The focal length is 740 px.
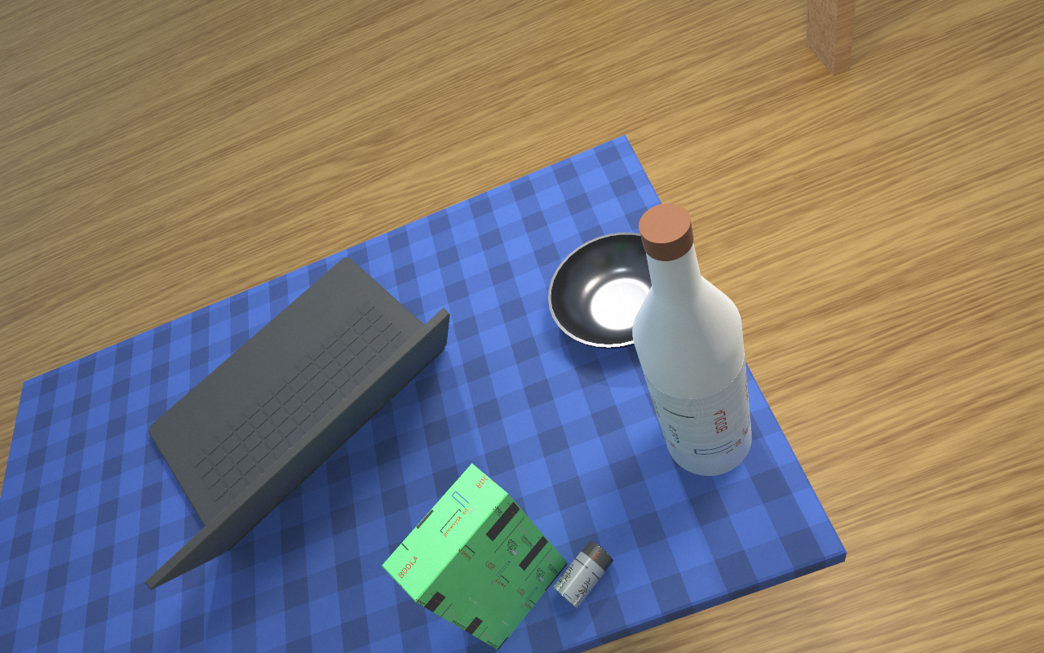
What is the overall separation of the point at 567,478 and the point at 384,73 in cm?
200.2

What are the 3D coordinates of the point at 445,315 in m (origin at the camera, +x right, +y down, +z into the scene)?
(-0.064, -0.009, 0.615)

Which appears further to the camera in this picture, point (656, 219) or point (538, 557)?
point (538, 557)

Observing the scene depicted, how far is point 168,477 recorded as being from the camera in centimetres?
82.5

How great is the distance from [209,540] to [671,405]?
38.0 cm

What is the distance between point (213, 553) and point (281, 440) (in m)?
0.147

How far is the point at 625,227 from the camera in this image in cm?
82.8

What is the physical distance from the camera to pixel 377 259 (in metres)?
0.916

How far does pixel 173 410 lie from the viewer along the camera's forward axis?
86.1 centimetres

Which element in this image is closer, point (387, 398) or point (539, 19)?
point (387, 398)

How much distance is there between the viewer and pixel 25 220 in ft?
8.279

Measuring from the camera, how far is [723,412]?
55.5cm

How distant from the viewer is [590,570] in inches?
24.03

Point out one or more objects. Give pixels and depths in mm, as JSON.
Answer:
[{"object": "box", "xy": [476, 560], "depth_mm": 516}, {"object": "battery", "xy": [583, 574], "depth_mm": 609}]

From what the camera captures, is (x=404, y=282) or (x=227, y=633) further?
(x=404, y=282)

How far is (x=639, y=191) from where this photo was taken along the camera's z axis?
851 millimetres

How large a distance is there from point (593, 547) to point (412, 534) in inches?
7.09

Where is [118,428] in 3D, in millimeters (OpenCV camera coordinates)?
(-487, 124, 888)
